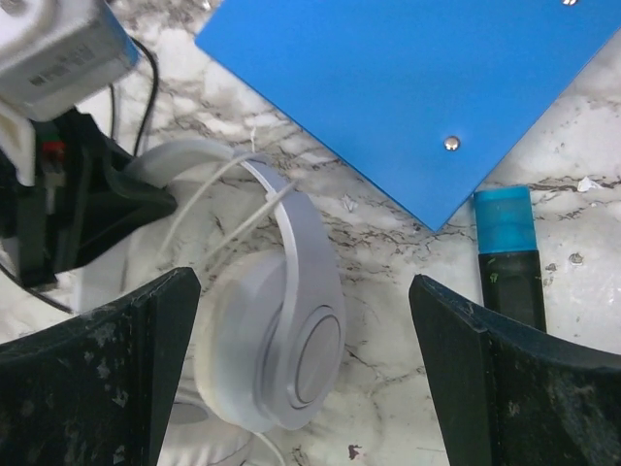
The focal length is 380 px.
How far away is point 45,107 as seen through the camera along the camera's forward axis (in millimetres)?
121

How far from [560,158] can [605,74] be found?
0.158 feet

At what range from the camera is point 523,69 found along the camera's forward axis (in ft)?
0.615

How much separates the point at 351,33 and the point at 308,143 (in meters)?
0.071

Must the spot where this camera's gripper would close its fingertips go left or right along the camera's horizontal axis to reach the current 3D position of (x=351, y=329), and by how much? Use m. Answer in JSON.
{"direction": "right", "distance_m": 0.028}

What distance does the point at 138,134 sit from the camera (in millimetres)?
288

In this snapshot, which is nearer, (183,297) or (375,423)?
(183,297)

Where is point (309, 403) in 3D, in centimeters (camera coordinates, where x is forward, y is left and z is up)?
(16.8, 0.2, -7.4)

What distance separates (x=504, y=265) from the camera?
18.4 cm

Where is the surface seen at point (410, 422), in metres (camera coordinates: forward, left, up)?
(0.204, -0.053, -0.101)

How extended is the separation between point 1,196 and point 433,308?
0.168m

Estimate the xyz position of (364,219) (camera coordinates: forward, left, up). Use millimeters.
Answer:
(226, -30, 9)

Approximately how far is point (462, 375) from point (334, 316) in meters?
0.083

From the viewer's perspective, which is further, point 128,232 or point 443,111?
point 128,232

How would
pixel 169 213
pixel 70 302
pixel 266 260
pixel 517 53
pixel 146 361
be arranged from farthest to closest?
pixel 70 302 > pixel 169 213 > pixel 517 53 > pixel 266 260 > pixel 146 361

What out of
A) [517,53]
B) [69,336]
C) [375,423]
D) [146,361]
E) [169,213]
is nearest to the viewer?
[69,336]

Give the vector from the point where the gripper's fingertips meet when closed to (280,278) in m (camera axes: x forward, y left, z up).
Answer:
(0.011, 0.008, 0.002)

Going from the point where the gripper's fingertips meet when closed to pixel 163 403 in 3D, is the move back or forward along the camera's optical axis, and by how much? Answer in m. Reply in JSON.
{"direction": "back", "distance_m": 0.030}

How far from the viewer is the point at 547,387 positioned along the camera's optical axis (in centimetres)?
6.1

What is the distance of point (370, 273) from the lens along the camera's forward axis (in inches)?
8.71

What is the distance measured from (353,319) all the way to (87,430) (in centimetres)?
15.8

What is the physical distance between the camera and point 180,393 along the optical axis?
251 mm

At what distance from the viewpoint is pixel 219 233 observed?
25.8 cm

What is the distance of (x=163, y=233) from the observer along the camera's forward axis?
0.896 feet

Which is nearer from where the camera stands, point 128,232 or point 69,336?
point 69,336

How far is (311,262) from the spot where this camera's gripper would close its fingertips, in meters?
0.018

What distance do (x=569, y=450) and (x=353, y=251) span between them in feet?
0.550
